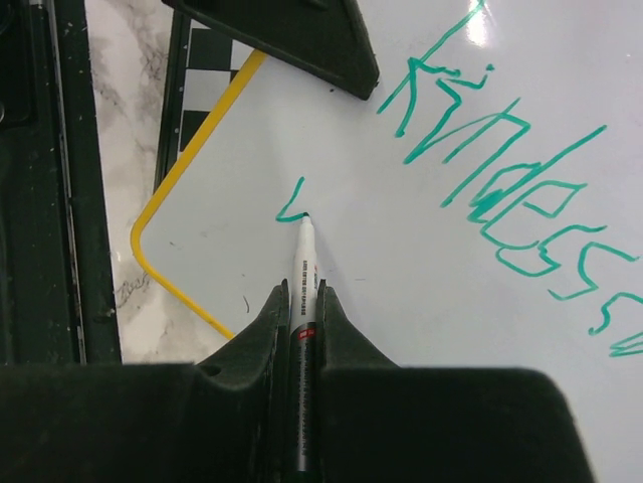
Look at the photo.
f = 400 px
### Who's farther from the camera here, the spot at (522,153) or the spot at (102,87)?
The spot at (102,87)

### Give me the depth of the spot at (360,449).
33 mm

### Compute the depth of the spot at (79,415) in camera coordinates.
33 mm

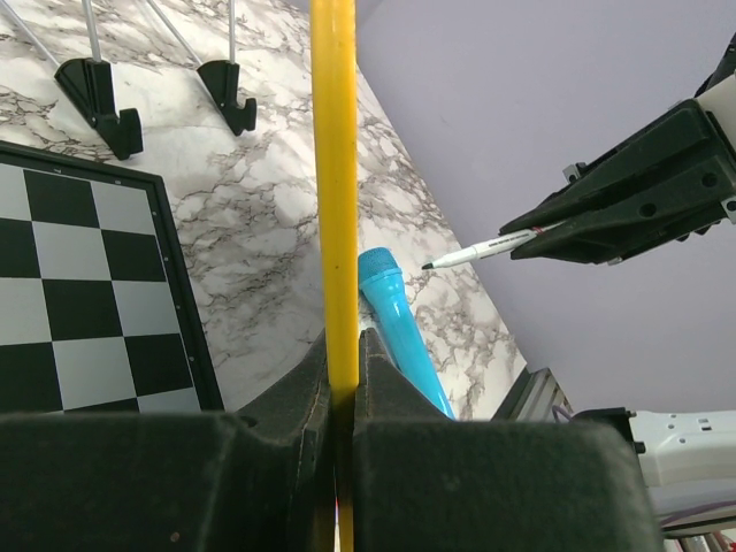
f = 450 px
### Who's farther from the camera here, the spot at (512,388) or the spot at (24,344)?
The spot at (512,388)

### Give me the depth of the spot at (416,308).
576 mm

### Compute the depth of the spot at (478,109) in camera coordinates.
795 mm

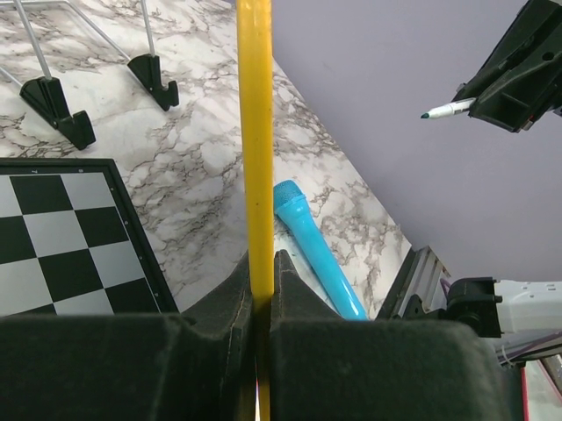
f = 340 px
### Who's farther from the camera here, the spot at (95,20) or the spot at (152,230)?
The spot at (95,20)

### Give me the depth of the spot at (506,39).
301 mm

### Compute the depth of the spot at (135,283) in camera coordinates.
286 mm

